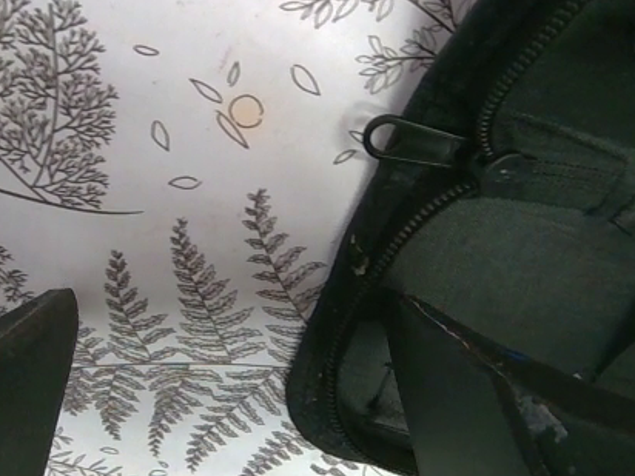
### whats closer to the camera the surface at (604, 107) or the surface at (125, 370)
The surface at (604, 107).

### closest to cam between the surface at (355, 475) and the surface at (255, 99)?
The surface at (255, 99).

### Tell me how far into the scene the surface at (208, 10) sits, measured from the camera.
118 mm.

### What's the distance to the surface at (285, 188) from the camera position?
140 mm.

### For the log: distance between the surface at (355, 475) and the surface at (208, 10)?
141 mm.

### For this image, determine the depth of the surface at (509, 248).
154 mm.

